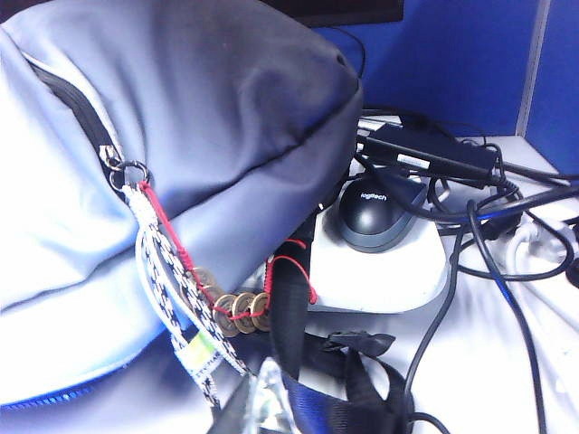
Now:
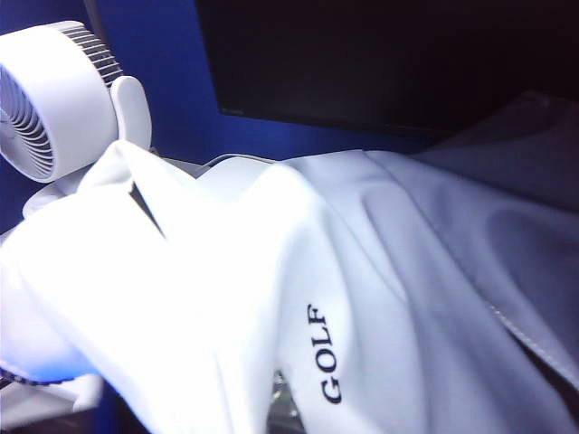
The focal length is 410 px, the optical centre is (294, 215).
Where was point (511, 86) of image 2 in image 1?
out of view
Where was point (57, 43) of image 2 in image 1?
out of view
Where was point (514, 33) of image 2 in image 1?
out of view
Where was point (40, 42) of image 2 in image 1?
out of view
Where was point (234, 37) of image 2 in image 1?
out of view
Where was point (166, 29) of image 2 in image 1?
out of view
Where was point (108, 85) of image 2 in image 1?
out of view
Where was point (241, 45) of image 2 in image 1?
out of view
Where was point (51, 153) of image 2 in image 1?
out of view
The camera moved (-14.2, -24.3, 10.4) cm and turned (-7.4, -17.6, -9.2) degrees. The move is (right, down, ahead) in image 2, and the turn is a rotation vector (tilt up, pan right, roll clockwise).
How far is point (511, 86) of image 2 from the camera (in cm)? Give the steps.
Match in image 1: out of view, so can't triangulate
Depth ≈ 36.9 cm
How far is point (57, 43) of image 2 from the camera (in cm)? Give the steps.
Match in image 1: out of view, so can't triangulate
Depth ≈ 57.8 cm
